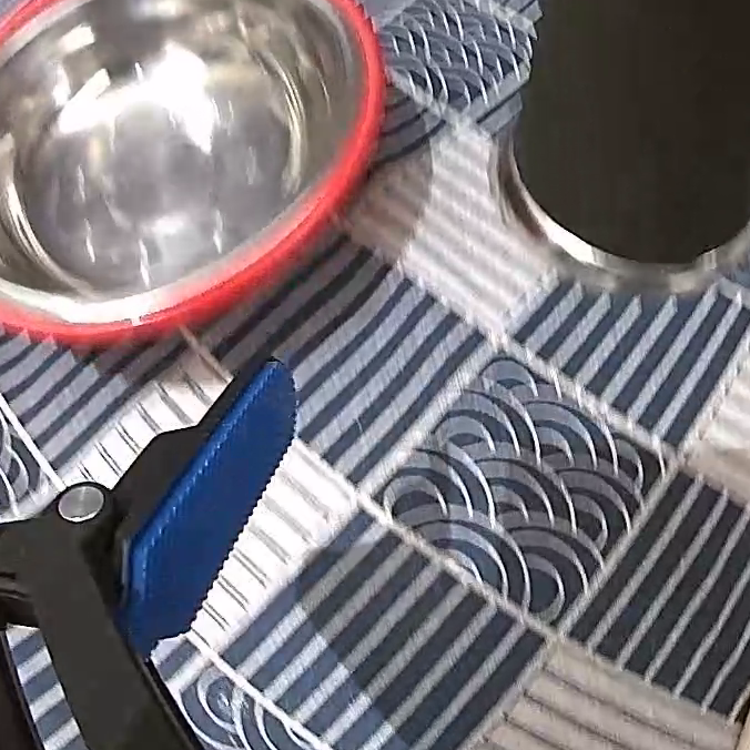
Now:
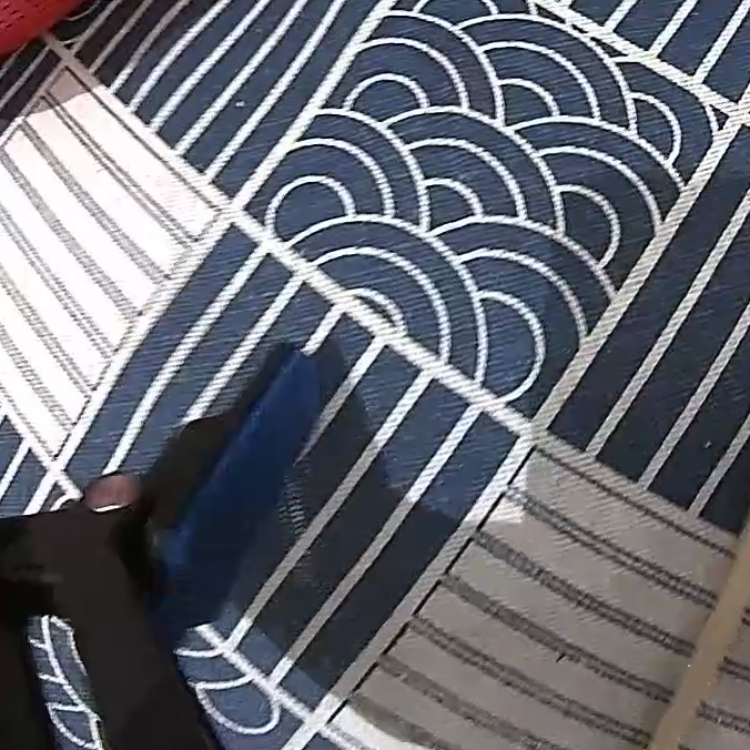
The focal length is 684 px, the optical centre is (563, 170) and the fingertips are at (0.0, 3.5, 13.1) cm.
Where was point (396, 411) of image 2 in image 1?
[474, 625]
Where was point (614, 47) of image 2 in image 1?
[607, 418]
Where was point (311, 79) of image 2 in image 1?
[412, 418]
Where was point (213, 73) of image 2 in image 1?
[339, 400]
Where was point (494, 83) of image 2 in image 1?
[536, 442]
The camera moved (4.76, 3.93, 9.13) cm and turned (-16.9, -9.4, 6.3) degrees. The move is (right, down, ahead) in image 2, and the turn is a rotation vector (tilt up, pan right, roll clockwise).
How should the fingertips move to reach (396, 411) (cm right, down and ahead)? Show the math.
In image 1: (474, 625)
Lens distortion: large, but it has little effect on this depth
Corrected for the turn = (474, 625) rotated by (16.9, 9.4, -6.3) degrees = (625, 375)
Parallax in x = 625 - 396 = 229 px
Pixels from centre = 625 - 563 = 62 px
Depth = (focal length × move right - pixels from centre × move ahead) / parallax = (684 × 4.76 - 62 × 9.13) / 229 = (3255.84 - 566.06) / 229 = 2689.78 / 229 = 11.7 cm
Right of the camera ≈ -3.1 cm
Down from the camera ≈ 4.4 cm
Offset = (right, down, depth) - fingertips = (-3.1, 4.4, 11.7) - (0.0, 3.5, 13.1) = (-3.1, 0.9, -1.4) cm
Between the fingers? maybe
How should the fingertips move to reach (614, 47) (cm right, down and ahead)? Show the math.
In image 1: (607, 418)
Lens distortion: too large to triangulate
Depth by eye ≈ 14.2 cm
Right of the camera = (x - centre x) × depth / focal length = (614 - 563) × 14.2 / 684 = 1.1 cm
Down from the camera = (y - centre y) × depth / focal length = (47 - 170) × 14.2 / 684 = -2.6 cm
Offset = (right, down, depth) - fingertips = (1.1, -2.6, 14.2) - (0.0, 3.5, 13.1) = (1.1, -6.1, 1.1) cm
Between the fingers? no
